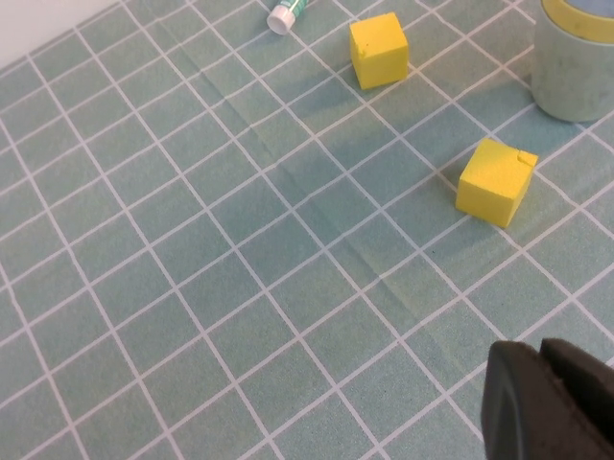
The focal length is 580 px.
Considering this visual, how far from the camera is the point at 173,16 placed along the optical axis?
1.692ft

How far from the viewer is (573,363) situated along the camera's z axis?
0.101 meters

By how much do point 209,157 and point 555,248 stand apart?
24.7cm

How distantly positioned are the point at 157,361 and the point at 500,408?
29.6 centimetres

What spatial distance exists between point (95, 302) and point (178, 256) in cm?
6.2

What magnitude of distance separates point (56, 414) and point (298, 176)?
0.219 m

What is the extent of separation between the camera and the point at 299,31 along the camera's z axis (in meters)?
0.483

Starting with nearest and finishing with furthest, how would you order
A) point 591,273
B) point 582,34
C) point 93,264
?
1. point 582,34
2. point 591,273
3. point 93,264

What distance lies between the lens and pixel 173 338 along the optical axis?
37.3 centimetres

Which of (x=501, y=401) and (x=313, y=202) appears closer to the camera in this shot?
(x=501, y=401)

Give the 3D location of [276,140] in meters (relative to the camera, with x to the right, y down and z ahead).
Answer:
(-0.024, -0.072, 0.434)

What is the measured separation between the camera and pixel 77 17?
527 millimetres

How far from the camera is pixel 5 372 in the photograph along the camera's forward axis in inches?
14.94

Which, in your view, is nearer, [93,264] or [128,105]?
[93,264]

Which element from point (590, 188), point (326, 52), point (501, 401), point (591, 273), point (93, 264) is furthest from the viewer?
point (326, 52)

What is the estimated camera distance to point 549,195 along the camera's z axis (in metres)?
0.379

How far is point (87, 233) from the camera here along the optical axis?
422mm

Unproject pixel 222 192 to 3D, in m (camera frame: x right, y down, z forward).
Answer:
(-0.063, -0.032, 0.420)

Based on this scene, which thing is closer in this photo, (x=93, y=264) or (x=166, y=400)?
(x=166, y=400)

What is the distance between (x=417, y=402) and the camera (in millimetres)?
332

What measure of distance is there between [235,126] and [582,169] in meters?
0.246

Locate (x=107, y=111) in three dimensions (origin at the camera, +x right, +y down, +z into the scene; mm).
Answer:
(-163, -102, 475)

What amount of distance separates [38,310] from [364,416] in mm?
229
